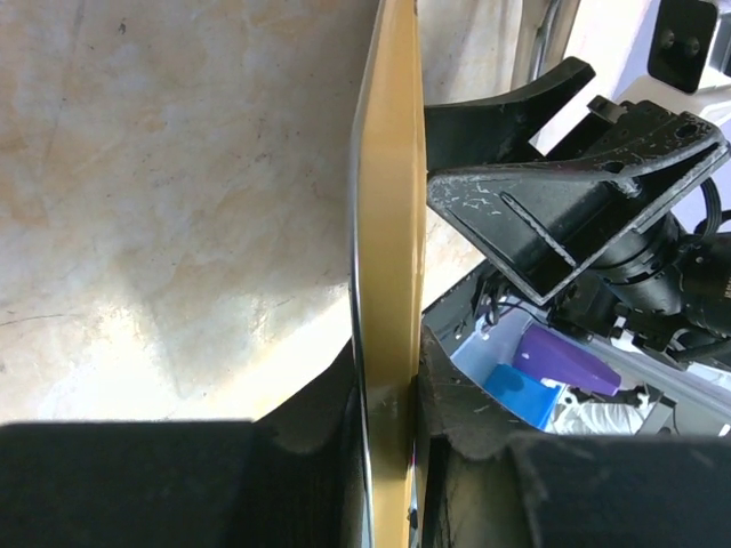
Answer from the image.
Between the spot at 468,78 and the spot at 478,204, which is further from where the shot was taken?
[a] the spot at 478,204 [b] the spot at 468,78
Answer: [b] the spot at 468,78
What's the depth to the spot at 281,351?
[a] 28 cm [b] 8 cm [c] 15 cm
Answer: [a] 28 cm
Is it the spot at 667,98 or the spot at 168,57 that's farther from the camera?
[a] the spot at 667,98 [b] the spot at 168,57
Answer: [a] the spot at 667,98
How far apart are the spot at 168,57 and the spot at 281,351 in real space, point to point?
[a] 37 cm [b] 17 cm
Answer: [b] 17 cm
